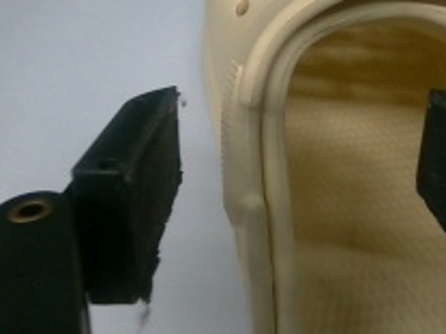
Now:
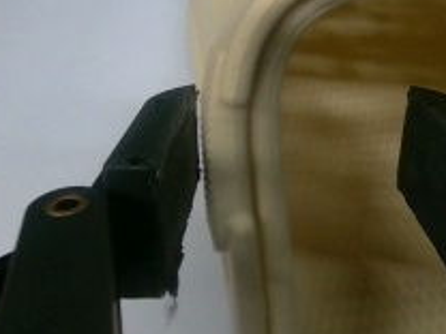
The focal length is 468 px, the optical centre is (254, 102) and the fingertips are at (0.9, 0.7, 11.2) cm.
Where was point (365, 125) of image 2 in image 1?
[362, 138]
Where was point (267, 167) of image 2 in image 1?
[274, 158]
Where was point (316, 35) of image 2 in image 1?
[316, 60]
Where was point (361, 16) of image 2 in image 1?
[356, 44]
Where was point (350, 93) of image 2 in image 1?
[346, 110]
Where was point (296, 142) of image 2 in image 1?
[298, 152]
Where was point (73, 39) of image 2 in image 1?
[98, 62]
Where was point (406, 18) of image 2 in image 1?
[396, 47]
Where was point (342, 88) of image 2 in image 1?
[339, 107]
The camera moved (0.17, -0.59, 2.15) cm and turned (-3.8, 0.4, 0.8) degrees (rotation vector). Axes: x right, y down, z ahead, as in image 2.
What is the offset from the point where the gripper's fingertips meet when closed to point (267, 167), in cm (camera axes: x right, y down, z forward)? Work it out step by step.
Match in image 1: (274, 158)
Lens distortion: small
Without the rotation = (274, 158) rotated by (3.8, -0.4, -0.8) degrees = (271, 126)
Shift in y = 126 - 167 = -41 px
Pixels from centre = 126 - 102 = 24 px
Depth = (focal length * move down - pixels from centre * move ahead) / shift = (468 * (-0.59) - 24 * 2.15) / (-41) = (-276.12 - 51.6) / (-41) = -327.72 / (-41) = 8.0 cm
Right of the camera = (x - centre x) * depth / focal length = (267 - 254) * 8.0 / 468 = 0.2 cm
Down from the camera = (y - centre y) * depth / focal length = (167 - 102) * 8.0 / 468 = 1.1 cm
Offset = (right, down, depth) - fingertips = (0.2, 1.1, 8.0) - (0.9, 0.7, 11.2) = (-0.7, 0.4, -3.2) cm
Is that point where the fingertips would close? maybe
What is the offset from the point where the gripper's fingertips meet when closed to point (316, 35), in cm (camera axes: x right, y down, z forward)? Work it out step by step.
Match in image 1: (316, 60)
Lens distortion: small
Without the rotation = (316, 60) rotated by (3.8, -0.4, -0.8) degrees = (312, 28)
Shift in y = 28 - 35 = -7 px, too small to triangulate
Estimated depth ~ 17.7 cm
Right of the camera = (x - centre x) * depth / focal length = (316 - 254) * 17.7 / 468 = 2.3 cm
Down from the camera = (y - centre y) * depth / focal length = (35 - 102) * 17.7 / 468 = -2.5 cm
Offset = (right, down, depth) - fingertips = (2.3, -2.5, 17.7) - (0.9, 0.7, 11.2) = (1.4, -3.2, 6.5) cm
Is that point where the fingertips would close? no
